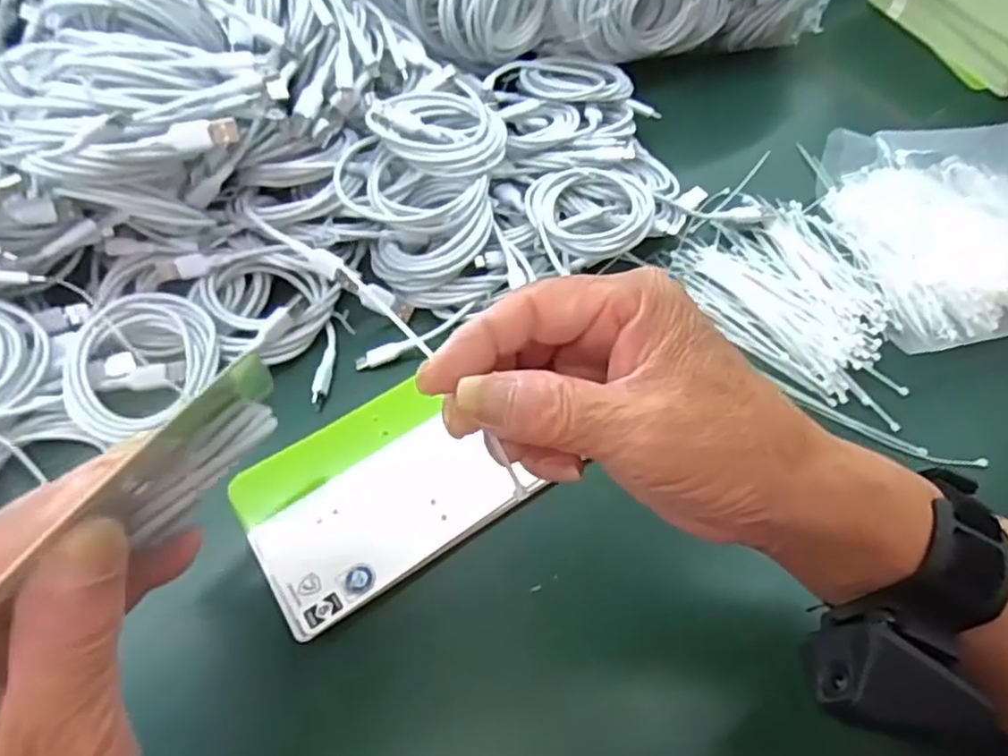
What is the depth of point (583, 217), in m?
0.44
